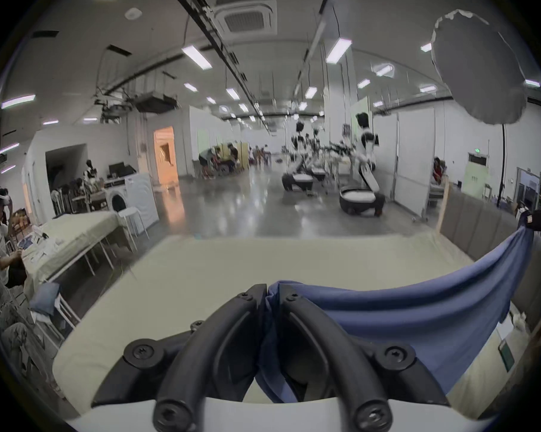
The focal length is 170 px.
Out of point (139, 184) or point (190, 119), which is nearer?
point (139, 184)

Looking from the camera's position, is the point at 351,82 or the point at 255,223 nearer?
the point at 255,223

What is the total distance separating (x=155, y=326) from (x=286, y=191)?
3.800 metres

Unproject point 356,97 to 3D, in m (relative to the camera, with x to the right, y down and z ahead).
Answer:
(3.033, -4.179, 4.519)

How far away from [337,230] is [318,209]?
31.20 inches

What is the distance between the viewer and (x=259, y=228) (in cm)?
229.5

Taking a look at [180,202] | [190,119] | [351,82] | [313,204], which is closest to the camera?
[313,204]

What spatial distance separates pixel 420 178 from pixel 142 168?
9070 millimetres

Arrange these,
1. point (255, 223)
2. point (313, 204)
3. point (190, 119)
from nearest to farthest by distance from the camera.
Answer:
point (255, 223), point (313, 204), point (190, 119)

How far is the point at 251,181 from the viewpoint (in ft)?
17.592

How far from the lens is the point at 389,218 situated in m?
2.231

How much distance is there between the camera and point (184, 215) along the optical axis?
9.383ft

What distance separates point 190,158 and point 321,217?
6.242m

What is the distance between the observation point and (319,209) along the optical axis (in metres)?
2.803

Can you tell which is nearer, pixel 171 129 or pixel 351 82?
pixel 351 82

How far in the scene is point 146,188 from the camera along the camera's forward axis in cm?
214.1

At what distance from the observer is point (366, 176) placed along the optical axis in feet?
7.520

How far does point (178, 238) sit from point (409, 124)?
369.5cm

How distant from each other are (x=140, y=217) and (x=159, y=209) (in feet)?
5.344

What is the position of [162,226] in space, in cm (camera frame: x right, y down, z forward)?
(-174.4, 17.4, 239.1)

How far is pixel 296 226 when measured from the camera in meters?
2.273

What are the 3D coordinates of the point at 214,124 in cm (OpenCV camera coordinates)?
(-268.9, -435.0, 703.9)

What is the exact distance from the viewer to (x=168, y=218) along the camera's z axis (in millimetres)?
2726
